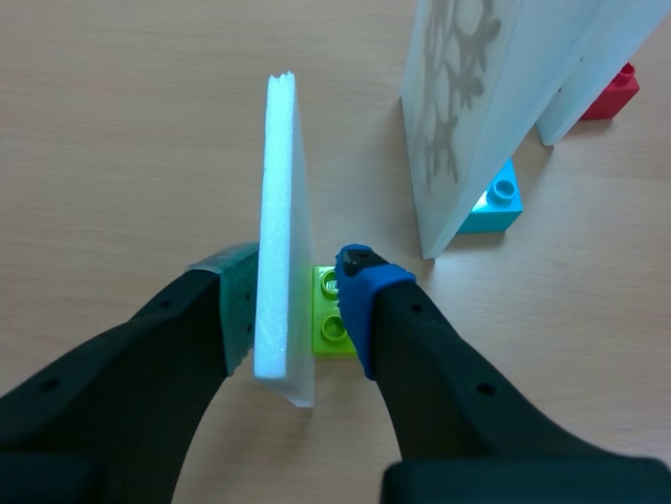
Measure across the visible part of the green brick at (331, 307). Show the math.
True size: about 3.4 cm
Edge pixels: (331, 265), (333, 354)
Apparent size = sqrt((333 - 331)^2 + (354 - 265)^2) = 89 px
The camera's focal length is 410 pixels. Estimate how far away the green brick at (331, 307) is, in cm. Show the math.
Distance from the camera = focal length * true size / apparent size = 410 * 3.4 / 89 = 15.7 cm
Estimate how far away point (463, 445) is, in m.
0.06
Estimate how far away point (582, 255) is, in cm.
17.3
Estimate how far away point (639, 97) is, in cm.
20.0
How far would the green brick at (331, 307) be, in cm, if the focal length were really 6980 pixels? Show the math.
Distance from the camera = focal length * true size / apparent size = 6980 * 3.4 / 89 = 266.7 cm
